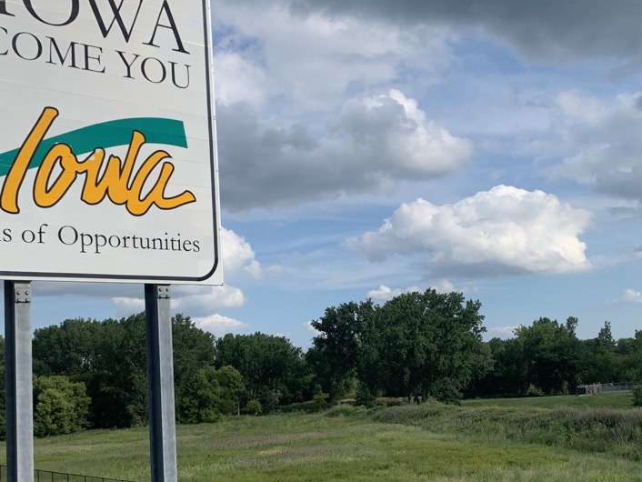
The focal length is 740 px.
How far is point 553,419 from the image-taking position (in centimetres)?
5607

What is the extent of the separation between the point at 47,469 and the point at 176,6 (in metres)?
50.7

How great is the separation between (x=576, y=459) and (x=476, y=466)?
21.6 feet

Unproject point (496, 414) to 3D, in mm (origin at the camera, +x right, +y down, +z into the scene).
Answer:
(16070, 15912, 66875)

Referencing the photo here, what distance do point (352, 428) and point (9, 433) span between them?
71.3 m

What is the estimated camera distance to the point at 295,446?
2307 inches

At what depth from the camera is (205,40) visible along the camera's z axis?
25.9 feet

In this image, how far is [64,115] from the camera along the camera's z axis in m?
6.87

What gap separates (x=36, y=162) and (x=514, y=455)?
42.5 m

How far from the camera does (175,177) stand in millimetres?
7404

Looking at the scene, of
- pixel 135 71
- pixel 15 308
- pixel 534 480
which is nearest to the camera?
pixel 15 308

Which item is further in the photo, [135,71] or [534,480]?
[534,480]

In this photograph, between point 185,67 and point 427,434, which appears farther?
point 427,434

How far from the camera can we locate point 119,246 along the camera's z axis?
6.93 meters

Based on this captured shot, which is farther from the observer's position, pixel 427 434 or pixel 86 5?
pixel 427 434

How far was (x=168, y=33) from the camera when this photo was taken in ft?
25.2

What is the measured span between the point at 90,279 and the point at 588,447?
46898 mm

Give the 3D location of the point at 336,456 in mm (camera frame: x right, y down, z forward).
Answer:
(1073, 14330, 48668)

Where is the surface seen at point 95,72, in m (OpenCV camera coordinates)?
(-2.11, -1.58, 7.13)

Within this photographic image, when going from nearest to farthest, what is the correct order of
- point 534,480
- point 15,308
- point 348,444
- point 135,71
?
point 15,308
point 135,71
point 534,480
point 348,444

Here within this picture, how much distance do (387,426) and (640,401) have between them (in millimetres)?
24901

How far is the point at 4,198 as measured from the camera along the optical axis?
6369 millimetres

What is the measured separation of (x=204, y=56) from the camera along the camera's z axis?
7862 mm
